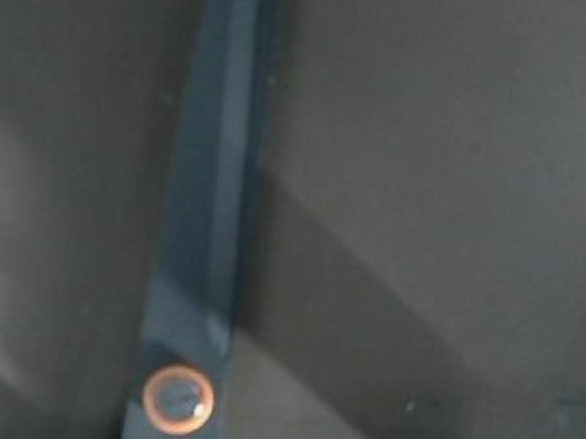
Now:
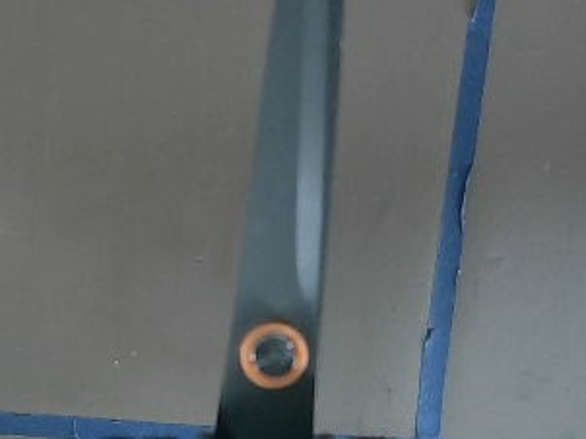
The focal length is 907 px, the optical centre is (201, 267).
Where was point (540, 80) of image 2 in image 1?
out of view
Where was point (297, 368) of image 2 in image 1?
moved
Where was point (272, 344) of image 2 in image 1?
moved
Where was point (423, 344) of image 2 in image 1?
out of view
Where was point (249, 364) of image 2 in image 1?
moved
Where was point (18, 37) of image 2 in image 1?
out of view
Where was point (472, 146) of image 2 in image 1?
out of view
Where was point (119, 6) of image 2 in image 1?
out of view
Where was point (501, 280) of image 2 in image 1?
out of view
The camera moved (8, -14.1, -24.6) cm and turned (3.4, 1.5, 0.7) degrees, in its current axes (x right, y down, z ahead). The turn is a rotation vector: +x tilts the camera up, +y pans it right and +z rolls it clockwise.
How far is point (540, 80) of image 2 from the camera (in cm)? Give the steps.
Same point in image 1: out of view, so can't triangulate
Depth by eye ≈ 35.9 cm
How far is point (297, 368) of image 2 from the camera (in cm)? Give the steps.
Same point in image 1: it moved, so can't triangulate
Depth by eye ≈ 13.9 cm
